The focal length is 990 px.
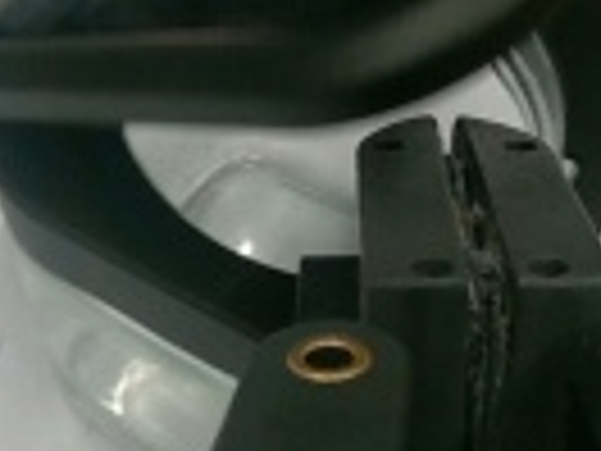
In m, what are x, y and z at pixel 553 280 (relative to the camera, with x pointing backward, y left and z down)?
(-0.081, -0.021, 0.005)

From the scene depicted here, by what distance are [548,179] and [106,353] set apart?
10.3 cm

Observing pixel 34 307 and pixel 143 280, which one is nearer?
pixel 143 280

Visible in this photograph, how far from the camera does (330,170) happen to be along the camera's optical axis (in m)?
0.21

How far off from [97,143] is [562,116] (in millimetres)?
55

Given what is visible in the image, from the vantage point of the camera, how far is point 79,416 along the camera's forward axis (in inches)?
7.15

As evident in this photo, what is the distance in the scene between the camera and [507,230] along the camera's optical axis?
0.291 feet

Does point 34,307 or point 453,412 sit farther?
point 34,307

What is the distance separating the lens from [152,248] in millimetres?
100

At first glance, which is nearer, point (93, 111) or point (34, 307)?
point (93, 111)

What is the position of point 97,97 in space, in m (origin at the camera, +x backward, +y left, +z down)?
(-0.104, 0.021, -0.013)

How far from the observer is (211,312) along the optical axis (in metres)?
0.09

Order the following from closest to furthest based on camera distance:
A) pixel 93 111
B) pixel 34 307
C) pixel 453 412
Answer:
pixel 453 412 < pixel 93 111 < pixel 34 307

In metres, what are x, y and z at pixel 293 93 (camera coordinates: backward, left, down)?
(-0.092, 0.000, -0.012)

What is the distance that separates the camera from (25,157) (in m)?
0.12

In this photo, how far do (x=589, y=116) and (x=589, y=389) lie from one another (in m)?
0.05

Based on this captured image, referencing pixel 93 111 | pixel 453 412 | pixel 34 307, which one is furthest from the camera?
pixel 34 307

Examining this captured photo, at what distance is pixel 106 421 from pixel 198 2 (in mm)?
99

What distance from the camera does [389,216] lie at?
93 mm

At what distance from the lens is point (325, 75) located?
0.09 meters

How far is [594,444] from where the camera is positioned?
0.08 metres

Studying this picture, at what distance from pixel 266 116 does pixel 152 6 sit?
0.066 feet
